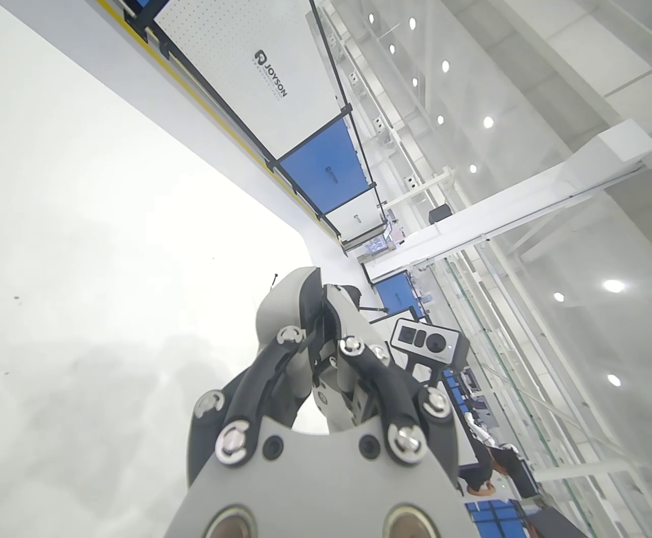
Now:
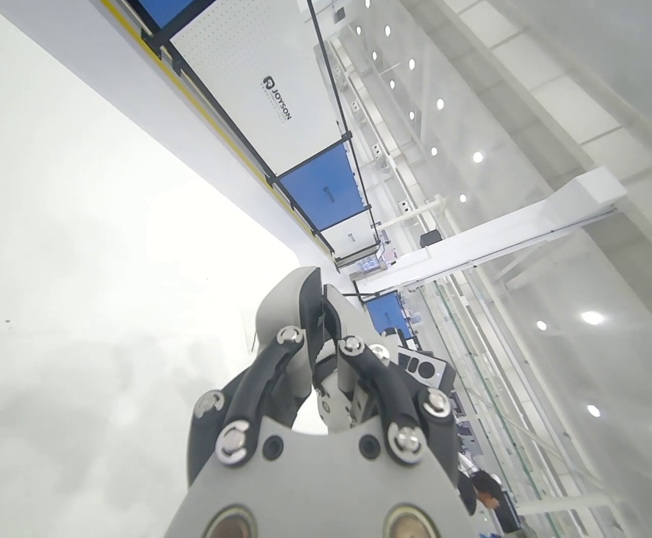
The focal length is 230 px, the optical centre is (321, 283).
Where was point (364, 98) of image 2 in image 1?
[363, 68]
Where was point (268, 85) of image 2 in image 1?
[260, 61]
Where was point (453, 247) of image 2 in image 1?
[464, 221]
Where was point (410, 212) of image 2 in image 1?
[417, 188]
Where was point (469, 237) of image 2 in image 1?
[480, 209]
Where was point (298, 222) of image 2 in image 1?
[302, 206]
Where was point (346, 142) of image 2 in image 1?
[346, 117]
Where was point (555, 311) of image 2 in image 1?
[574, 282]
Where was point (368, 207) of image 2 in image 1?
[372, 185]
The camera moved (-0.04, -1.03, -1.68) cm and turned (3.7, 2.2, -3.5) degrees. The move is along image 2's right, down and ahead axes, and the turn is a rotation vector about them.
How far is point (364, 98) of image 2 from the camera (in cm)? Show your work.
Match in image 1: (363, 68)
Lens distortion: small
Without the rotation = (363, 68) rotated by (-3.7, -2.2, 3.5) degrees = (364, 98)
Parallax in x = 364 − 364 = 0 px, too small to triangulate
Depth by eye ≈ 529.8 cm
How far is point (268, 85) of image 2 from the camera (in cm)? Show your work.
Match in image 1: (260, 61)
Lens distortion: small
Without the rotation = (260, 61) rotated by (-3.7, -2.2, 3.5) degrees = (267, 83)
Parallax in y = 83 − 85 = -2 px, too small to triangulate
Depth by eye ≈ 152.6 cm
